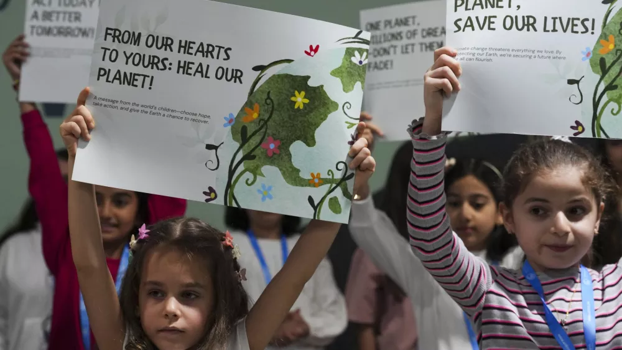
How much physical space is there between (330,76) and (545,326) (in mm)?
790

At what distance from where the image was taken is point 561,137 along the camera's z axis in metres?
1.91

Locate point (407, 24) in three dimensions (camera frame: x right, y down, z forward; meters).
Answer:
(0.37, -0.58, 2.52)

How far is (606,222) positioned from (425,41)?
95 centimetres

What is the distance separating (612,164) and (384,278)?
99cm

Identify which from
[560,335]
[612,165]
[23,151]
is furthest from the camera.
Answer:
[23,151]

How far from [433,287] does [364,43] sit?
1.15 m

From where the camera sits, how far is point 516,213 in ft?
5.57

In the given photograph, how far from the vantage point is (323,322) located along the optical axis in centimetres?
272

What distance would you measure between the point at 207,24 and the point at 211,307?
27.0 inches

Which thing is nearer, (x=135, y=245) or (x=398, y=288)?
(x=135, y=245)

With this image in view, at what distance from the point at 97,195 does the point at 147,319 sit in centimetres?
89

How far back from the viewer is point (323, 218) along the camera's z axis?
155cm

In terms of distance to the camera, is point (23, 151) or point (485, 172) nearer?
point (485, 172)

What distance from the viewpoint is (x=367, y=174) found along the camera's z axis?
63.3 inches

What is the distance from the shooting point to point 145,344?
1.57m

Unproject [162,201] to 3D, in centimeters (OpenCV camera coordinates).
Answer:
(-54, 10, 238)

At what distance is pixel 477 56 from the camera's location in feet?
5.19

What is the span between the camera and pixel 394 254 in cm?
254

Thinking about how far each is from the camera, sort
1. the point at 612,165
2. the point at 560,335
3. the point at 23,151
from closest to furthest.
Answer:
the point at 560,335 → the point at 612,165 → the point at 23,151

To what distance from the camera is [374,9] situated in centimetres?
258

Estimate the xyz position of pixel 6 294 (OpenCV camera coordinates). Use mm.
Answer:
(-1213, 477, 2602)
